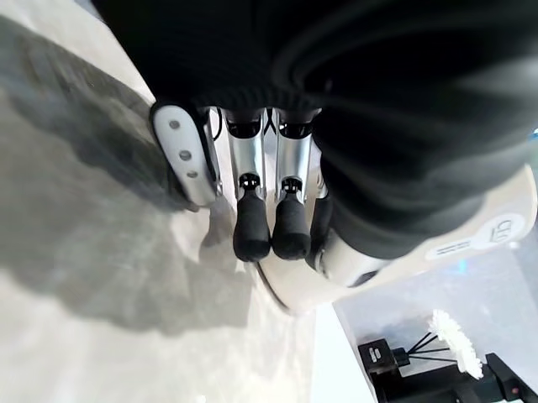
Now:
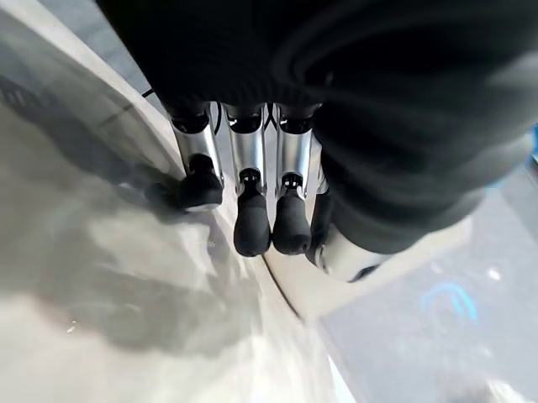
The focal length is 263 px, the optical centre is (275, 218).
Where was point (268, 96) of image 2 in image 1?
on the gripper
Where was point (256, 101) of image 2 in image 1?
on the gripper
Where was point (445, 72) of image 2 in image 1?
on the gripper
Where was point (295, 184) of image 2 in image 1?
moved
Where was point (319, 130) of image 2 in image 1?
on the gripper
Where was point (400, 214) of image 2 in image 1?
on the gripper
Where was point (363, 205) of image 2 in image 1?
on the gripper
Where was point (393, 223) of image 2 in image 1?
on the gripper
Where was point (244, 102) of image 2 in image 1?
on the gripper
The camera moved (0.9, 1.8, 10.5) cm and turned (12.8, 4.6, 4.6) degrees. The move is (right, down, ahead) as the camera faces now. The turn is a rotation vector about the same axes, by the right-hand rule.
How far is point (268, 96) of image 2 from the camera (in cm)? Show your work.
Match in image 1: it moves with the camera, so can't triangulate
Estimated depth ≈ 6.9 cm
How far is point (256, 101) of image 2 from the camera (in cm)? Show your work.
Match in image 1: it moves with the camera, so can't triangulate
Estimated depth ≈ 7.1 cm
